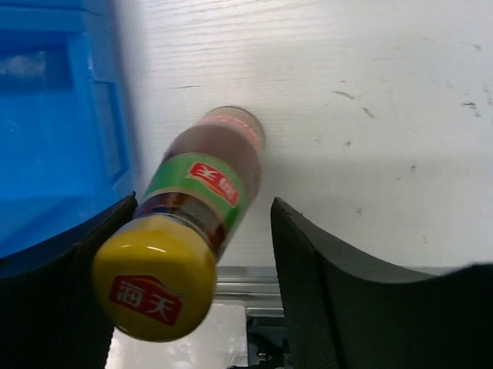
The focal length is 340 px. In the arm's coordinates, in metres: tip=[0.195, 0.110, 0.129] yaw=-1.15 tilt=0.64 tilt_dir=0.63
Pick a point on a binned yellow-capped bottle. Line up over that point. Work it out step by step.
Binned yellow-capped bottle: at (153, 272)
Spot straight below the gripper: (203, 205)
Gap right in the image ~ 0.001 m
Gap up in the image ~ 0.009 m (measured parallel to the ground, though from here the point appears below the landing spot)
Image right, in the arm's axes = (cos(yaw), sin(yaw)) = (cos(-1.15), sin(-1.15)) = (0.408, -0.913)
Image up, in the arm's axes = (-sin(yaw), cos(yaw)) = (0.913, 0.408)
Move = gap right * image right + gap up * image up = 0.001 * (0.408, -0.913) + 0.009 * (0.913, 0.408) = (0.009, 0.003) m
Target = tip + move = (0.195, 0.110) + (0.009, 0.003) = (0.204, 0.113) m
Distance to move = sqrt(0.009**2 + 0.003**2) = 0.009 m
Lined up before moving (within 0.02 m)? 0.009 < 0.02, so yes
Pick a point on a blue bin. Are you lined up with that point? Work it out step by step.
Blue bin: at (37, 150)
Spot straight below the gripper: (203, 205)
Gap right in the image ~ -0.172 m
Gap up in the image ~ -0.007 m (measured parallel to the ground, though from here the point appears above the landing spot)
Image right, in the arm's axes = (cos(yaw), sin(yaw)) = (cos(-1.15), sin(-1.15)) = (0.408, -0.913)
Image up, in the arm's axes = (-sin(yaw), cos(yaw)) = (0.913, 0.408)
Move = gap right * image right + gap up * image up = -0.172 * (0.408, -0.913) + (-0.007) * (0.913, 0.408) = (-0.077, 0.154) m
Target = tip + move = (0.195, 0.110) + (-0.077, 0.154) = (0.118, 0.264) m
Distance to move = sqrt((-0.077)**2 + 0.154**2) = 0.172 m
Lined up (within 0.02 m)? 0.172 >= 0.02, so no
